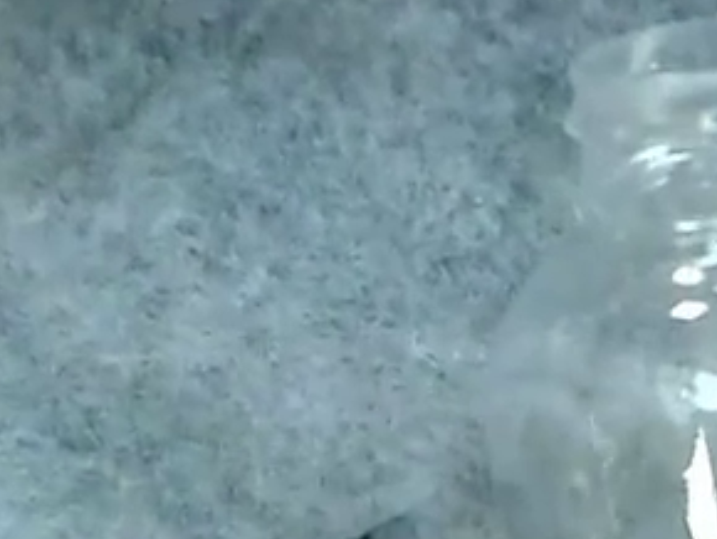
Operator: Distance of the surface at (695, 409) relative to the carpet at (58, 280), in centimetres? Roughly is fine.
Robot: 8 centimetres.
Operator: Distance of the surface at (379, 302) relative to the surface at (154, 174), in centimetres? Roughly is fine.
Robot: 3 centimetres.
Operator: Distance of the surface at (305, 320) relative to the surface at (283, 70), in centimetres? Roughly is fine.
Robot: 3 centimetres.
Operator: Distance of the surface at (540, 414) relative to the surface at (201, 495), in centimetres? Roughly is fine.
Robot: 5 centimetres.
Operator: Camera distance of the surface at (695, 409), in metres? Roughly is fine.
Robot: 0.12 metres.
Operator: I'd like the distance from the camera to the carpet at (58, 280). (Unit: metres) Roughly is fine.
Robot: 0.14 metres.
